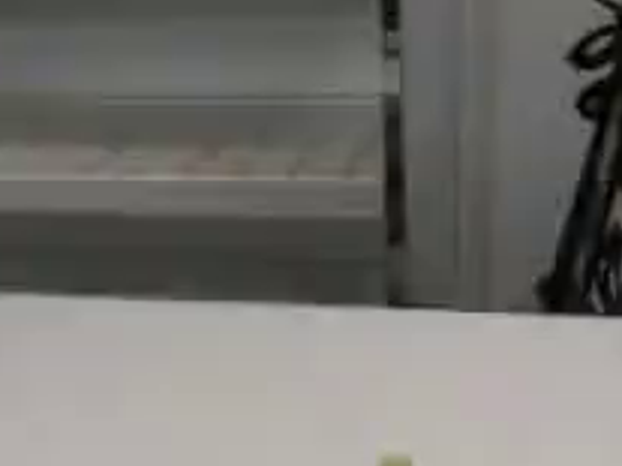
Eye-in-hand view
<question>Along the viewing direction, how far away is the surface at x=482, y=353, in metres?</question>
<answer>about 0.49 meters</answer>
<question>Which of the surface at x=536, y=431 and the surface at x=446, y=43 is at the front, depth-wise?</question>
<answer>the surface at x=536, y=431</answer>
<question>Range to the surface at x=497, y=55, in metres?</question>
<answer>about 1.42 meters</answer>
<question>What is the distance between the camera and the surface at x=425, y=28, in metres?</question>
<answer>about 1.19 meters</answer>
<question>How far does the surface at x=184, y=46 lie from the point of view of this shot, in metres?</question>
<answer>about 1.39 meters</answer>
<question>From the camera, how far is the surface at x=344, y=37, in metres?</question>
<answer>about 1.33 meters</answer>
